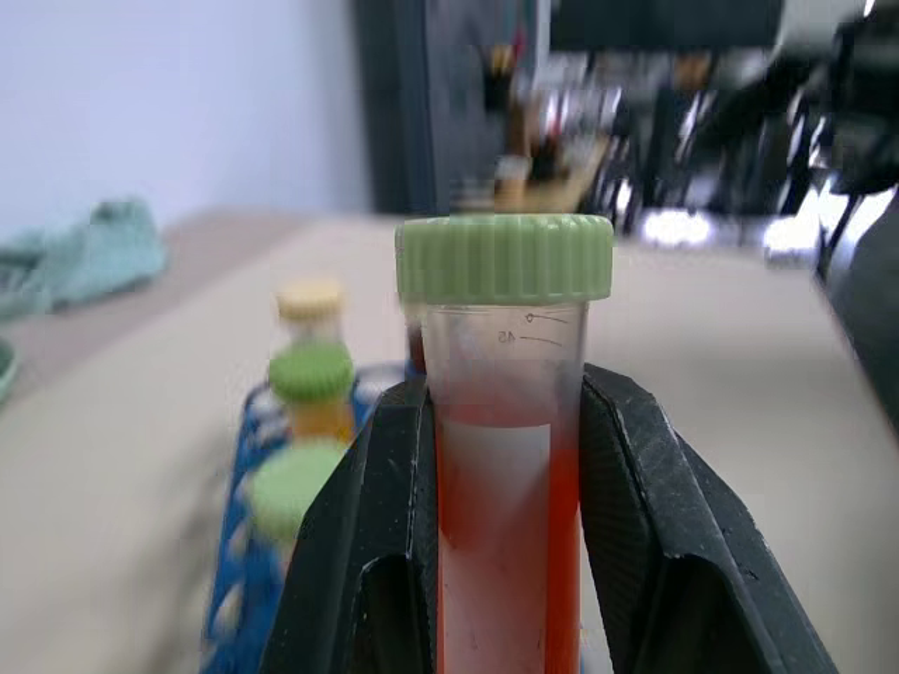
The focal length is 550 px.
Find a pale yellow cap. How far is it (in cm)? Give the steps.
Location: (316, 298)
Edges: (277, 303), (342, 296)
Size in pixels = sqrt((342 - 277)**2 + (303 - 296)**2) = 65 px
Real size ~ 3.2 cm
Distance from the camera = focal length * real size / size in pixels = 550 * 3.2 / 65 = 27.1 cm
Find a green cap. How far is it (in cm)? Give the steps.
Location: (516, 260)
Edges: (396, 260), (611, 260)
Size in pixels = 611 - 396 = 215 px
Real size ~ 3.1 cm
Distance from the camera = focal length * real size / size in pixels = 550 * 3.1 / 215 = 7.9 cm
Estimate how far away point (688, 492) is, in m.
0.063
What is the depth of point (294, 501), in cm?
15.8
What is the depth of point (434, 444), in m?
0.087
